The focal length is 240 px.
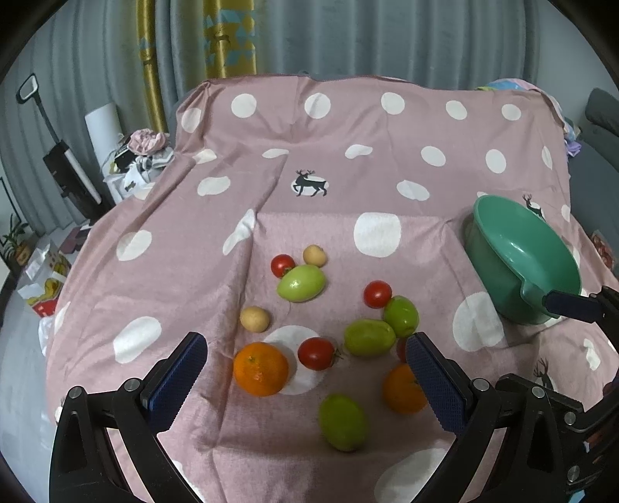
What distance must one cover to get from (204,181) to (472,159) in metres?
0.662

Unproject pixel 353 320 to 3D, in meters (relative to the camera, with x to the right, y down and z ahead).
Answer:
(0.046, 0.057, 0.237)

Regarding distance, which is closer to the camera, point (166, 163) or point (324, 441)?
point (324, 441)

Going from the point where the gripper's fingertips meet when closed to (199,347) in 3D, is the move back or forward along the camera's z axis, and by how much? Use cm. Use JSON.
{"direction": "back", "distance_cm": 3.4}

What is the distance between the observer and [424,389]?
0.083 meters

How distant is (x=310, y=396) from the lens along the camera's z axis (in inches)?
7.20

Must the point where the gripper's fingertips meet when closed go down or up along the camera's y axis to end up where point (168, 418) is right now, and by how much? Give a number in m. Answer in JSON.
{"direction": "down", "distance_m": 0.019}

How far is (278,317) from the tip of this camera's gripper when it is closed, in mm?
115

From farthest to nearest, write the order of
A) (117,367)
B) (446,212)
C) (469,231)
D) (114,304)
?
(446,212)
(469,231)
(114,304)
(117,367)

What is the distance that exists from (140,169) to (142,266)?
0.440 meters

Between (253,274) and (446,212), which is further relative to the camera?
(446,212)

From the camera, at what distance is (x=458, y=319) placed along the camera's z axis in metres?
0.218

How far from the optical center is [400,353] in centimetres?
19.7

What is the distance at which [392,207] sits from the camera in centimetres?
37.0

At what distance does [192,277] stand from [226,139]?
1.431ft

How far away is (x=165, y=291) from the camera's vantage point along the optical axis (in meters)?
0.258

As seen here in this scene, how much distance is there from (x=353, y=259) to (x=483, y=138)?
570 mm

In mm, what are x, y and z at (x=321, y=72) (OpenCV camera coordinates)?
(56, -798, 752)

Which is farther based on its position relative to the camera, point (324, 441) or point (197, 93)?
point (197, 93)

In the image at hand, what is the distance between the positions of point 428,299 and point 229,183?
0.390 m

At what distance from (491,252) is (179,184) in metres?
0.549

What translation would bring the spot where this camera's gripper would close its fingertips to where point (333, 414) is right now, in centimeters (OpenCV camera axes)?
(1.9, 7.3, 1.7)

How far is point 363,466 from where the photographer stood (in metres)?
0.117

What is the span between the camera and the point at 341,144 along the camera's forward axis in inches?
21.14

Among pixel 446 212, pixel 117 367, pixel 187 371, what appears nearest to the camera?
pixel 187 371

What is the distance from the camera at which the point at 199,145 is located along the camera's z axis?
0.522 metres

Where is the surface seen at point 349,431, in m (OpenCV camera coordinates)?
(0.029, 0.116, 0.133)
